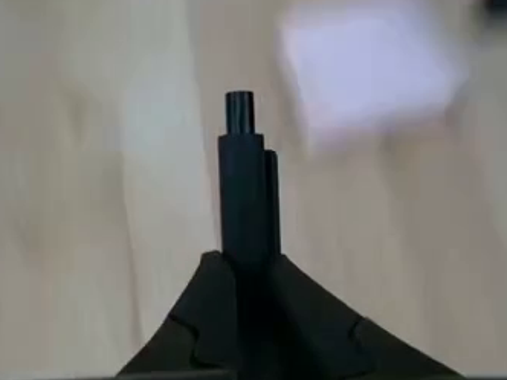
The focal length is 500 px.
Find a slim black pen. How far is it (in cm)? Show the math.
Position in the image: (243, 197)
Opposite edges: (245, 91), (251, 270)
Span in pixels = sqrt((251 - 245)^2 + (270 - 91)^2) = 179 px
Real span: about 3.7 cm
Distance = focal length * real span / span in pixels = 500 * 3.7 / 179 = 10.3 cm
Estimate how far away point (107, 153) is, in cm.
27.0
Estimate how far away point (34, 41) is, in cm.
30.1
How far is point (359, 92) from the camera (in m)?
0.246
